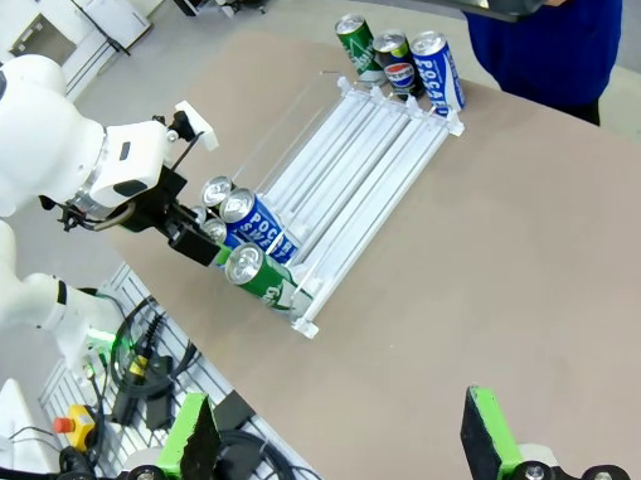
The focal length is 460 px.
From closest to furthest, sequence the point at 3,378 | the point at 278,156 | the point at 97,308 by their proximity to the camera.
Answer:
the point at 278,156
the point at 97,308
the point at 3,378

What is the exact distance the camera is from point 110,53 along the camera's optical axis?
3851 millimetres

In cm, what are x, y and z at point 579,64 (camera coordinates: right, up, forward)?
(45.7, 31.8, 68.6)

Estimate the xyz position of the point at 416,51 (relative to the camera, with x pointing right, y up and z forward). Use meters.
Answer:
(0.127, 0.258, 0.580)

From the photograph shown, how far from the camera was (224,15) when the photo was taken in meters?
3.10

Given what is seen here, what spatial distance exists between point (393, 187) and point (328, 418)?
330 millimetres

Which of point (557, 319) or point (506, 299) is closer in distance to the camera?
point (557, 319)

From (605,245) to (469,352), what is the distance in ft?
0.70

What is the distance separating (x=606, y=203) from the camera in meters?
0.50

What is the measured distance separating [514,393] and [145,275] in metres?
0.66

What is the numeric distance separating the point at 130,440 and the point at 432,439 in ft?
2.21

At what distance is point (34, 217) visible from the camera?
10.345 ft

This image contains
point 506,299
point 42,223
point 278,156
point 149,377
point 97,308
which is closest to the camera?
point 506,299

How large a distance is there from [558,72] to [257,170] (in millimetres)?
572

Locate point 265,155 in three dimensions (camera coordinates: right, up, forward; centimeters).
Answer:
(-9.9, 15.0, 80.4)

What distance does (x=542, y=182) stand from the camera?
555mm

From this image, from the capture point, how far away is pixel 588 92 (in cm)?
74.5

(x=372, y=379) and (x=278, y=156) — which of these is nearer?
(x=372, y=379)

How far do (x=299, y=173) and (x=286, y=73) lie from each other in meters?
0.28

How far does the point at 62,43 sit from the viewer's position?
3514 millimetres

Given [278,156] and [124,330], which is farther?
[124,330]

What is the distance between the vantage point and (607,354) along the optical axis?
0.43m

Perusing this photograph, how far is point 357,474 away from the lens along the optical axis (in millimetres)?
497
